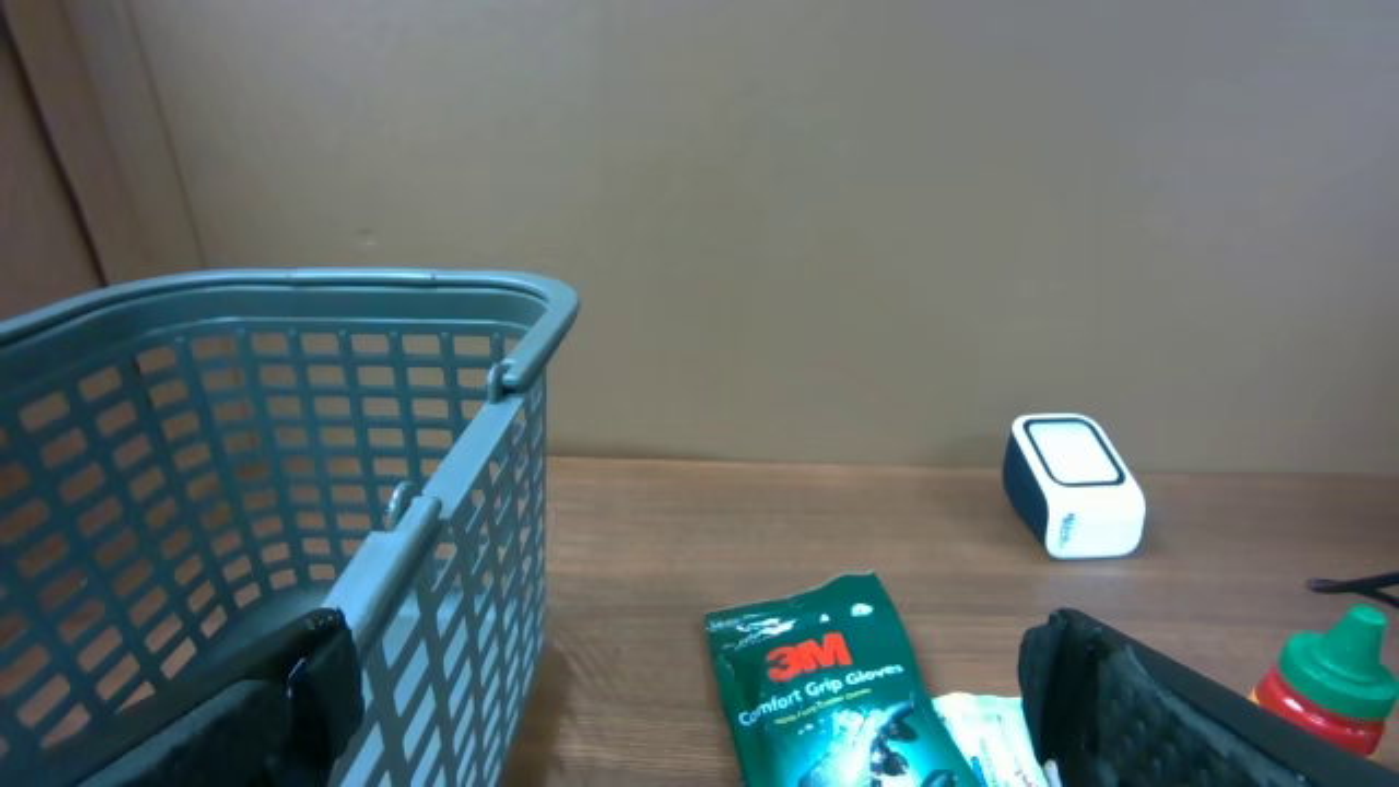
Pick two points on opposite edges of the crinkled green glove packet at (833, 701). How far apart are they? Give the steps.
Actual span ≈ 12.7 cm
Edge pixels: (732, 730), (921, 677)
Apparent span = √((921 - 732)² + (730 - 677)²) = 196 px
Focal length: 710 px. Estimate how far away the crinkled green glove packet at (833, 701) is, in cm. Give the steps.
Distance = focal length · actual span / apparent span = 710 · 12.7 / 196 = 46.0 cm
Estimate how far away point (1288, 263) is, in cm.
65.8
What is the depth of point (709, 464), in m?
0.781
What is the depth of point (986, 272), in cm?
68.4
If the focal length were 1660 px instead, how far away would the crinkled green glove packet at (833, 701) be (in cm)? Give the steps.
Distance = focal length · actual span / apparent span = 1660 · 12.7 / 196 = 107.6 cm
